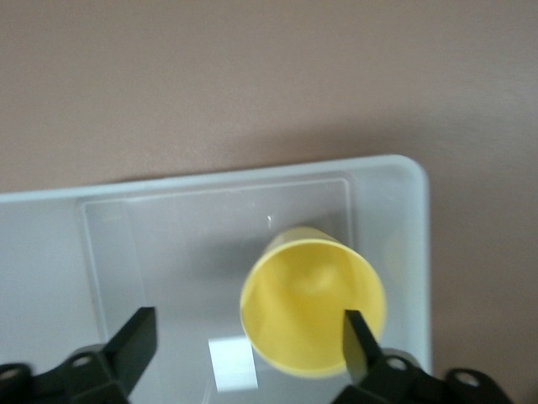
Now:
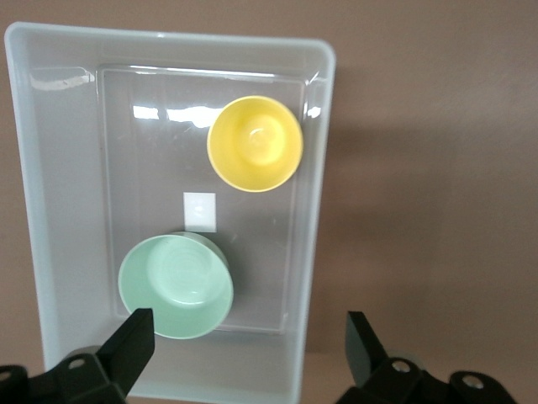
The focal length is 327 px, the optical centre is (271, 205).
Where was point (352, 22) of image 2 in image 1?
[397, 93]
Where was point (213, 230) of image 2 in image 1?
[255, 381]
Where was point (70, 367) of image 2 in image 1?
on the gripper
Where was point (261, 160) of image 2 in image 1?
[306, 286]
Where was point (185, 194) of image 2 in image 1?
[211, 341]
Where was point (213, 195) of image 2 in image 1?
[247, 338]
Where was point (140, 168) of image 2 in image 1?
hidden
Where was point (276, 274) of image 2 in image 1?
out of view
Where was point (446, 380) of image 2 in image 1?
on the gripper
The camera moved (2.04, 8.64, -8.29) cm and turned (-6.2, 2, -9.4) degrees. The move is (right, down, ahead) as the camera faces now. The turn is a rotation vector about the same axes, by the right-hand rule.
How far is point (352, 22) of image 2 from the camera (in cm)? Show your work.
Match in image 1: (397, 93)
Lens distortion: small
Without the rotation = (397, 93) rotated by (6.2, -2, 9.4) degrees = (409, 76)
Shift in x = 409 − 352 = 57 px
Pixels from centre = 409 − 271 = 138 px
Depth = (focal length × move right − pixels from centre × move ahead) / shift = (327 × 2.04 − 138 × (-8.29)) / 57 = (667.08 − (-1144.02)) / 57 = 1811.1 / 57 = 31.8 cm
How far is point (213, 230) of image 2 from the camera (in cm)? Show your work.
Match in image 1: (255, 381)
Lens distortion: small
Without the rotation = (255, 381) rotated by (6.2, -2, 9.4) degrees = (220, 333)
Shift in y = 333 − 230 = 103 px
Pixels from centre = 333 − 205 = 128 px
Depth = (focal length × move down − pixels from centre × move ahead) / shift = (327 × 8.64 − 128 × (-8.29)) / 103 = (2825.28 − (-1061.12)) / 103 = 3886.4 / 103 = 37.7 cm
